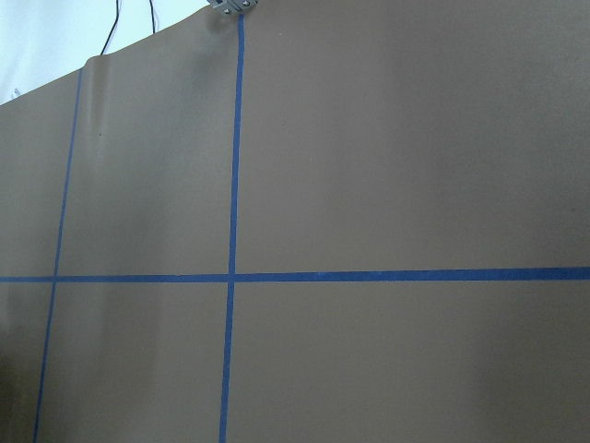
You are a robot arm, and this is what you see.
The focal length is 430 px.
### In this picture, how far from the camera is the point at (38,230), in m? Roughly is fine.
Roughly 0.79 m from the viewpoint.

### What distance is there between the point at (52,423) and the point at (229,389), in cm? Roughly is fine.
It's about 37 cm.

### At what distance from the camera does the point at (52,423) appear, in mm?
669 mm or so.

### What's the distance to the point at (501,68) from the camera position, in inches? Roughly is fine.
Roughly 16 in from the viewpoint.

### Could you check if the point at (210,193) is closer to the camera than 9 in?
No.

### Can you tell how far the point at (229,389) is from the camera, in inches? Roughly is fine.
That's 20 in.

